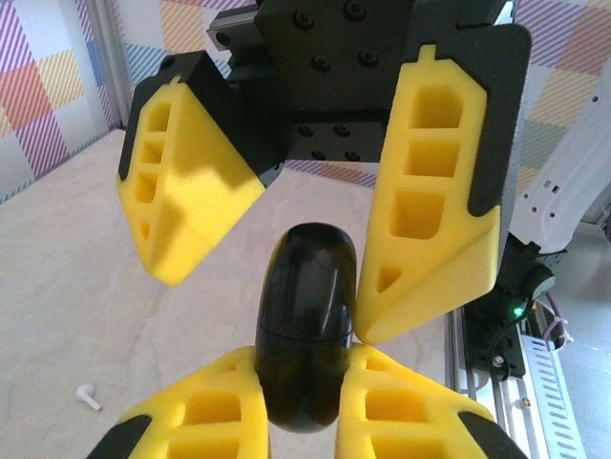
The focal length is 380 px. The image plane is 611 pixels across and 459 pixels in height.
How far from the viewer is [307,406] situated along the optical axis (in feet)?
0.241

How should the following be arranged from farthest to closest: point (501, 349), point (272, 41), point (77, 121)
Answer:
1. point (77, 121)
2. point (501, 349)
3. point (272, 41)

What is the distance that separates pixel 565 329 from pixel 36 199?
0.832 m

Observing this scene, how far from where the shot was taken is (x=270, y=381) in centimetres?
7.3

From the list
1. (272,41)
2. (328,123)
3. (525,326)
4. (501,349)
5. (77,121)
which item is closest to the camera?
(272,41)

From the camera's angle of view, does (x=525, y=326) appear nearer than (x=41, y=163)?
Yes

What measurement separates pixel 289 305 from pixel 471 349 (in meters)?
0.474

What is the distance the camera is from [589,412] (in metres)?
0.429

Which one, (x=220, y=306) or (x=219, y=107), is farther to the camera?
(x=220, y=306)

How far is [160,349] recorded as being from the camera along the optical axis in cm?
43.7

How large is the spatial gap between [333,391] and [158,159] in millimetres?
95

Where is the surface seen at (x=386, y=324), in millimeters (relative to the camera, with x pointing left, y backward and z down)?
(-19, -81, 20)

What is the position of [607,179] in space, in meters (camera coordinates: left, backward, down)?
(-0.297, -0.358, -0.050)

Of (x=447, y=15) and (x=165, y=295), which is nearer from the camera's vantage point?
(x=447, y=15)

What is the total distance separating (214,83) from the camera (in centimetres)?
12.9

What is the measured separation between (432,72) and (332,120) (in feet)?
0.203

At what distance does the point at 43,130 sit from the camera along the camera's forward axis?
2.211 feet

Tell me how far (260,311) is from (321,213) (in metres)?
0.590

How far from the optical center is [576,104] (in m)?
0.626

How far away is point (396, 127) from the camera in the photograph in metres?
0.082

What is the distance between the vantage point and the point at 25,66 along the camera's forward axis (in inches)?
24.23

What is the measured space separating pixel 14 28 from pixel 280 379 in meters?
0.764

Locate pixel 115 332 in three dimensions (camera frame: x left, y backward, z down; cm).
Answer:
(22.2, -44.7, 12.2)
